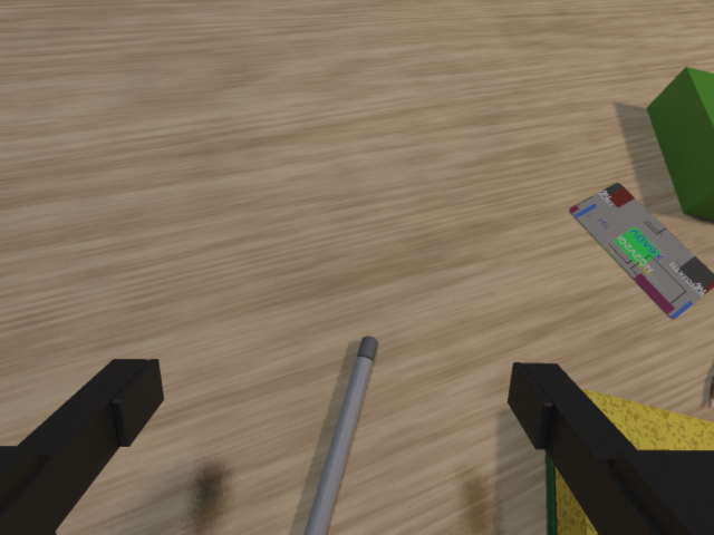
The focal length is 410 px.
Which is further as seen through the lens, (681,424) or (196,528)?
(681,424)

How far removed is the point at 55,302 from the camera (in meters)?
0.182

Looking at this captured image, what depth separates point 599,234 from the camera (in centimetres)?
25.3

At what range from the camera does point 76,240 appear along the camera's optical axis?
7.77 inches

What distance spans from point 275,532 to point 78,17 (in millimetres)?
332

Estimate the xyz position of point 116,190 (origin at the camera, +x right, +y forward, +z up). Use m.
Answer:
(-0.127, 0.214, 0.041)

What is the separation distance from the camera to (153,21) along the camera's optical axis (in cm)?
28.2

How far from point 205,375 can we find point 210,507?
0.051 meters

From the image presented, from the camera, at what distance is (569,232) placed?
25.1 cm

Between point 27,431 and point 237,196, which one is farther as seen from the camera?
point 237,196

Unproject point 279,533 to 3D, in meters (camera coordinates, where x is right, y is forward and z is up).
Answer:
(-0.030, 0.154, -0.101)

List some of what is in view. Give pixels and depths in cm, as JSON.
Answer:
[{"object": "pen", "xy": [341, 439], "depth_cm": 16.6}, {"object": "card", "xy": [645, 249], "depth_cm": 25.3}]

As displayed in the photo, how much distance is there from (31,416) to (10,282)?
0.208ft

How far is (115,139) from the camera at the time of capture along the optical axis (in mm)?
229

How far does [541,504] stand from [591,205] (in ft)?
0.601

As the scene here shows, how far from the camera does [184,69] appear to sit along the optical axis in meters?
0.265

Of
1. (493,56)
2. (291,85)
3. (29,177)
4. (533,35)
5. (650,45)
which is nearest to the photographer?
(29,177)

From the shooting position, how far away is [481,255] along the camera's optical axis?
0.232 m
